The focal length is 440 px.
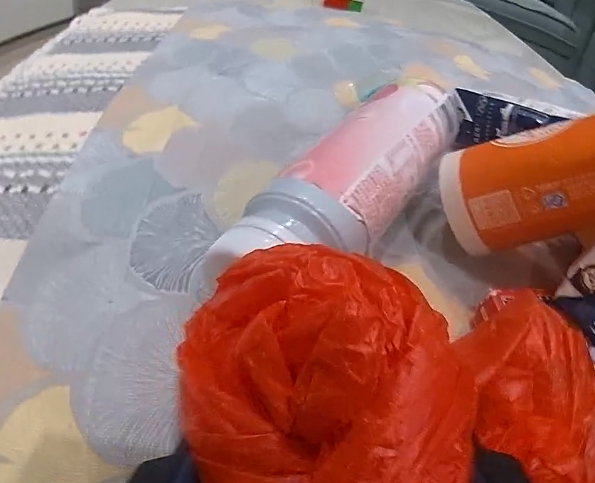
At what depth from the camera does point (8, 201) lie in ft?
0.64

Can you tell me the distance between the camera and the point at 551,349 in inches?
4.24

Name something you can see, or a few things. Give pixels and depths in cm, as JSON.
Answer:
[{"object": "bunched orange plastic bag", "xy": [330, 420], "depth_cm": 7.9}]

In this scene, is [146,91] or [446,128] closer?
[446,128]

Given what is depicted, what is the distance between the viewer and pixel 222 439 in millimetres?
85

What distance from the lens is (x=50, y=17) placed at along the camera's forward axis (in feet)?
4.90

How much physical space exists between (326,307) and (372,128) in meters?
0.11

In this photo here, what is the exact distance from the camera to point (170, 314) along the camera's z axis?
15.4 centimetres

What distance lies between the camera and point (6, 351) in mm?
132

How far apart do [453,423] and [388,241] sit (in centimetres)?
12.4

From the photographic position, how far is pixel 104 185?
0.20 meters

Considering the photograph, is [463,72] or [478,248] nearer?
[478,248]

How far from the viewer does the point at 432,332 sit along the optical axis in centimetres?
9.1

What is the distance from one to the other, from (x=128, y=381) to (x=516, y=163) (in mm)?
161

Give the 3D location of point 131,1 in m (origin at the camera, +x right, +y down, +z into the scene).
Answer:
(-0.230, -0.339, 0.510)

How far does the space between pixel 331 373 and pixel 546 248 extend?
0.18 metres

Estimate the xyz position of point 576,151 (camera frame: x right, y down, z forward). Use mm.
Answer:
(99, -36, 133)

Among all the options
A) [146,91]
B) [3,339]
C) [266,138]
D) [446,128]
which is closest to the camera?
[3,339]
